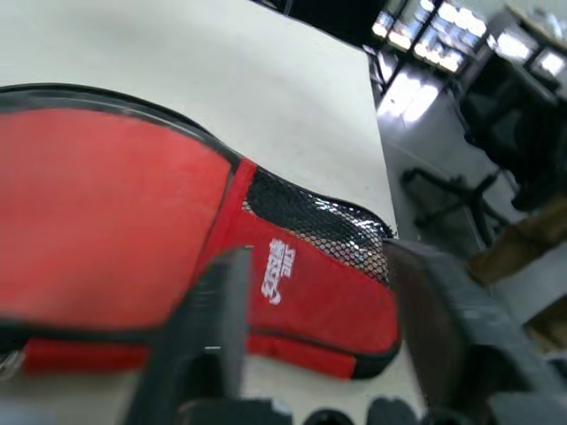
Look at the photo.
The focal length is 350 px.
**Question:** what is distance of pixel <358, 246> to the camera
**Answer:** 224 millimeters

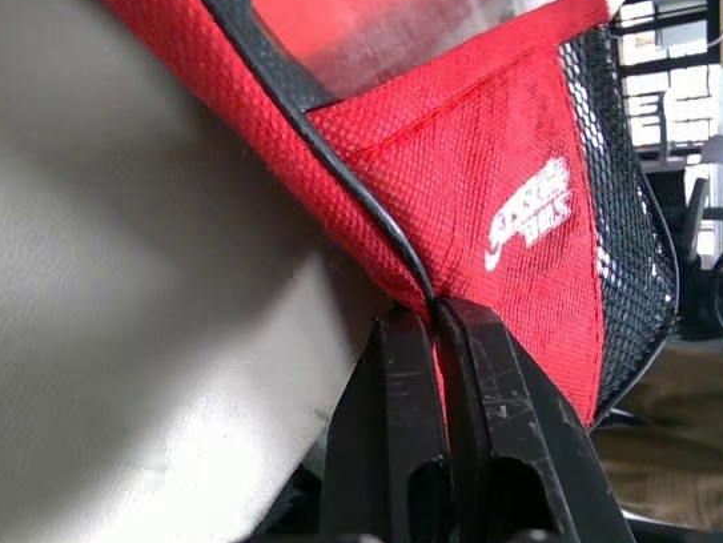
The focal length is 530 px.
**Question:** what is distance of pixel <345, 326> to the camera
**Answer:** 126 millimeters

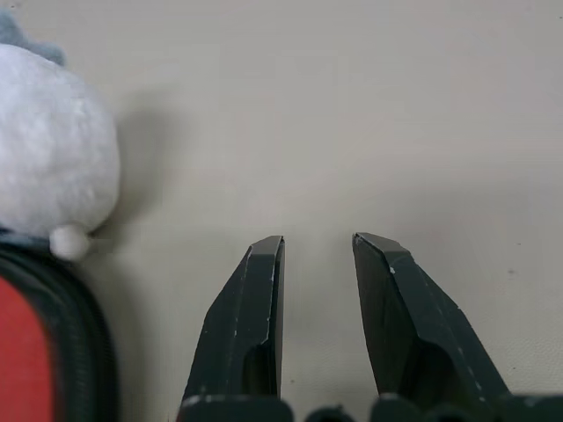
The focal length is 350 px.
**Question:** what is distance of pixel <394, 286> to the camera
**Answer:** 70 millimeters

